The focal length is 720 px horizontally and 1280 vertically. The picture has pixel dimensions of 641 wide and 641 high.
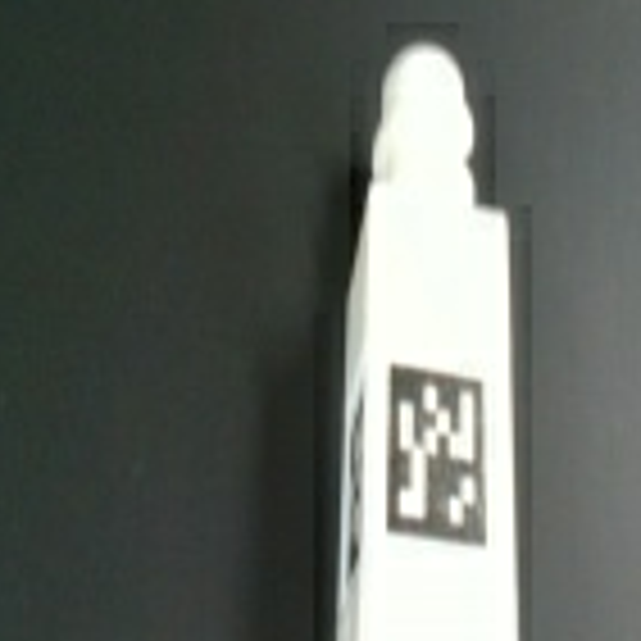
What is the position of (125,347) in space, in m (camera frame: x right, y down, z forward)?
(-0.044, 0.004, 0.168)

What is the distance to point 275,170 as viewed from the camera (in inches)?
7.20

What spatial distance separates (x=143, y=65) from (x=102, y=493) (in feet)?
0.205

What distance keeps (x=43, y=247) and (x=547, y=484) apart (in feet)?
0.400

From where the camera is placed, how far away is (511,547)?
0.134m

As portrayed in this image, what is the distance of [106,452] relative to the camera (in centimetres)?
16.1

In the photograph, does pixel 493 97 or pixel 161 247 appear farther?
pixel 493 97

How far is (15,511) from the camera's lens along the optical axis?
157mm

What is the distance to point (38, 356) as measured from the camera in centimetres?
16.5

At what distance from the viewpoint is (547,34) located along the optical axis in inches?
8.00

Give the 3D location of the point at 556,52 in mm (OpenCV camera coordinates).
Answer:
(68, -44, 202)

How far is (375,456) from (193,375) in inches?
2.00

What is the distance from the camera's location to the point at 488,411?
0.460 ft

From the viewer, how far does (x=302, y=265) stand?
177mm

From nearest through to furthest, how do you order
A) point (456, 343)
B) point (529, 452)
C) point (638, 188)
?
point (456, 343)
point (529, 452)
point (638, 188)

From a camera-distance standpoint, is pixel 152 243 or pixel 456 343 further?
pixel 152 243

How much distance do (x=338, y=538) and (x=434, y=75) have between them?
0.209ft

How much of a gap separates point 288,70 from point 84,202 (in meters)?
0.054

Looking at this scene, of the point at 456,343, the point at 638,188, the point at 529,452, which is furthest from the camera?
the point at 638,188

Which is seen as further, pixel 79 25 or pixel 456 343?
pixel 79 25

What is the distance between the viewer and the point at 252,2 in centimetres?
19.4

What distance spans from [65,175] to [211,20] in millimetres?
43

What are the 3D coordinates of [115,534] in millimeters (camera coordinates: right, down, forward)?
(-43, 26, 157)
